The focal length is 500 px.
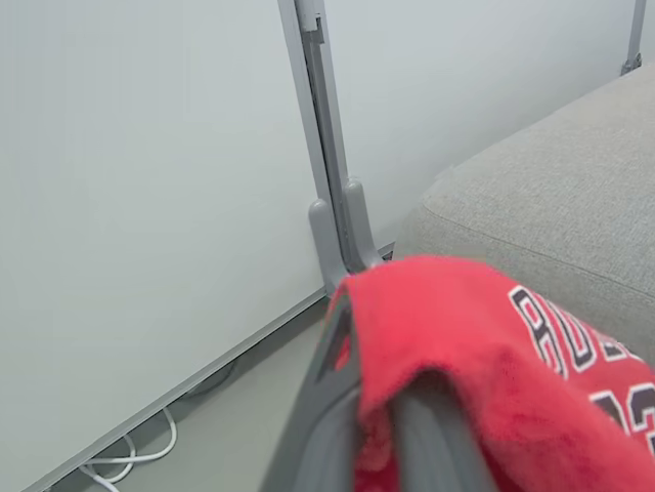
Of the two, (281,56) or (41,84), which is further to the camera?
(281,56)

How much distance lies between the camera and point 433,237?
53.6 centimetres

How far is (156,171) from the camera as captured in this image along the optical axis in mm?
650

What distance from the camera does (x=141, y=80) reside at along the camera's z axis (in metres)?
0.610

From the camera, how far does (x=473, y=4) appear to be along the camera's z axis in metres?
0.914

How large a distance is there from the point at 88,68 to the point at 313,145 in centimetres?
32.6

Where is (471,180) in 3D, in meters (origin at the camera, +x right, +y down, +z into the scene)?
(0.165, -0.074, 0.559)

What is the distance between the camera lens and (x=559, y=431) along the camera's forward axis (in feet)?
0.221

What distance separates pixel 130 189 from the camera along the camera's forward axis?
2.091 feet

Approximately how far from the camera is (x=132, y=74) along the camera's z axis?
1.973 ft

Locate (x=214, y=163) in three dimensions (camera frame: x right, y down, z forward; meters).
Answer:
(-0.148, -0.109, 0.697)

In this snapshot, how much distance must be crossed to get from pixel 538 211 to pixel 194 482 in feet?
1.916

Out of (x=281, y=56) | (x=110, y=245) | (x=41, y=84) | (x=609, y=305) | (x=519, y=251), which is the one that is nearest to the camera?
(x=609, y=305)

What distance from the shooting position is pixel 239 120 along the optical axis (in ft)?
2.302

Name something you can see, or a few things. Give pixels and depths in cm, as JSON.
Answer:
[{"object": "cloth", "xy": [581, 448], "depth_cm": 6.7}]

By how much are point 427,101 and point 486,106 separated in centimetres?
19.5

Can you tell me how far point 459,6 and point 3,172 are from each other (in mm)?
756

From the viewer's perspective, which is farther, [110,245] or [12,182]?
[110,245]
